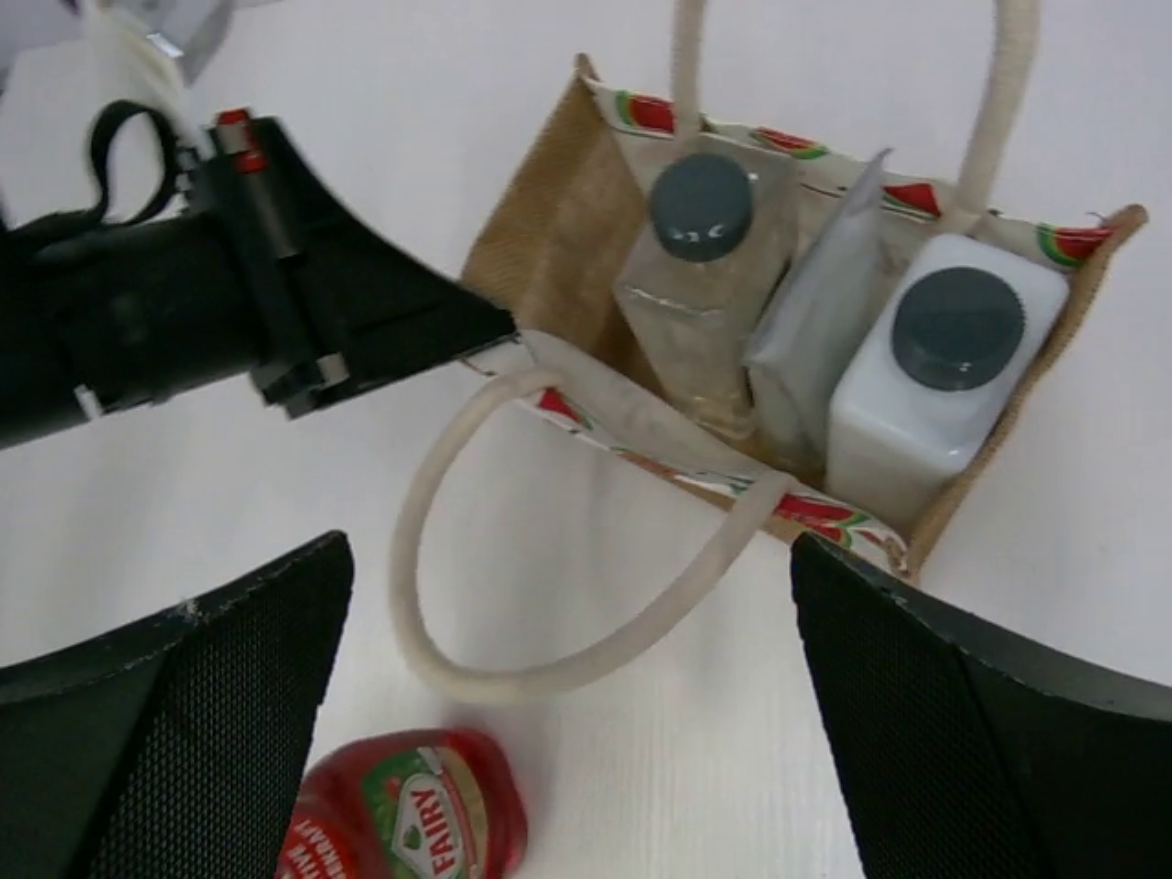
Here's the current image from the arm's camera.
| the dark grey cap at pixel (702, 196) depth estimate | 24 cm |
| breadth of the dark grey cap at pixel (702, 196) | 3 cm |
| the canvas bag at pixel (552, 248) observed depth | 32 cm |
